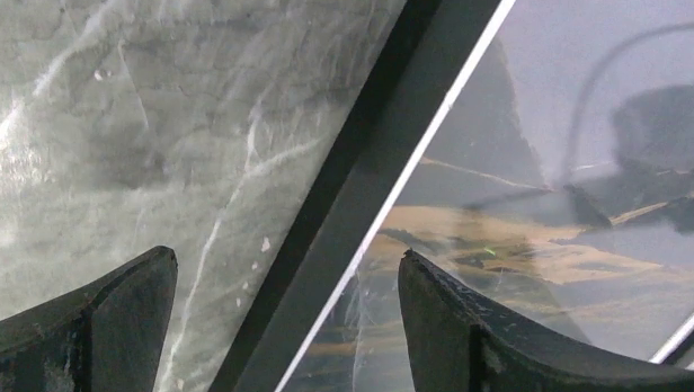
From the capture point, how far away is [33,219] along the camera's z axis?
150mm

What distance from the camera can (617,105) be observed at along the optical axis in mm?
230

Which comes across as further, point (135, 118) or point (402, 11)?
point (402, 11)

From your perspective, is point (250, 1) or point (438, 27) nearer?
point (250, 1)

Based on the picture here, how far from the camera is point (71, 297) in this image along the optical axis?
0.096 m

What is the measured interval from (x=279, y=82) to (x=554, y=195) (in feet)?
0.505

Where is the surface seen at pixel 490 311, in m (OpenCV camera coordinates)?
(0.028, 0.023, 0.098)

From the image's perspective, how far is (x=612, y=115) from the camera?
0.233 meters

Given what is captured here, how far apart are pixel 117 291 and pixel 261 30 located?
0.092 metres

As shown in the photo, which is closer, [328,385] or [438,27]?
[438,27]

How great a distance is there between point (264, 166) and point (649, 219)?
234mm

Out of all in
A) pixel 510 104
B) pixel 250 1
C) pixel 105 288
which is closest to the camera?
pixel 105 288

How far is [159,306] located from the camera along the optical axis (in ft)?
0.418

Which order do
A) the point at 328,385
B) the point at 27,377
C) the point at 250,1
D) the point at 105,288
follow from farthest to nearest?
1. the point at 328,385
2. the point at 250,1
3. the point at 105,288
4. the point at 27,377

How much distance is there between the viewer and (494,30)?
178mm

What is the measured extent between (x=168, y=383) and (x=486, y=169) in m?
0.172

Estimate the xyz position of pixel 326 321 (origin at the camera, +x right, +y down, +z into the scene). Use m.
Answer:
(-0.010, 0.059, 0.228)

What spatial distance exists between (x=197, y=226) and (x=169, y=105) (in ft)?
0.161

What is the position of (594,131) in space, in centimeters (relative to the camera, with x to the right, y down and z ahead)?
(11.3, -3.0, 23.3)

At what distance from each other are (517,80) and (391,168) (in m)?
0.062

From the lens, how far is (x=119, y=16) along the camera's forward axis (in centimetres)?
13.2

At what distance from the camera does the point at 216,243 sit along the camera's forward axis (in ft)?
0.611

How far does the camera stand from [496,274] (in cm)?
26.1
